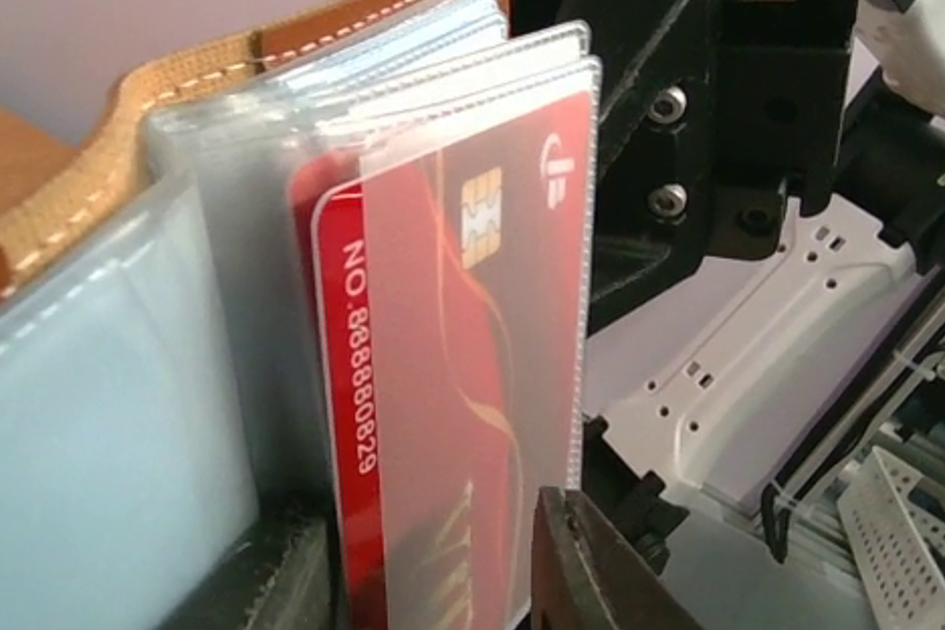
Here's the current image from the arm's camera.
<question>A card covers exactly one half of the image, left or right. Which half must it be if the part of the holder located at column 13, row 461 is showing? Return JSON.</question>
<answer>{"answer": "right"}</answer>
<question>Would swinging the camera left bring the holder located at column 13, row 461 closer to the middle of the image? Return JSON.</question>
<answer>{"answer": "yes"}</answer>
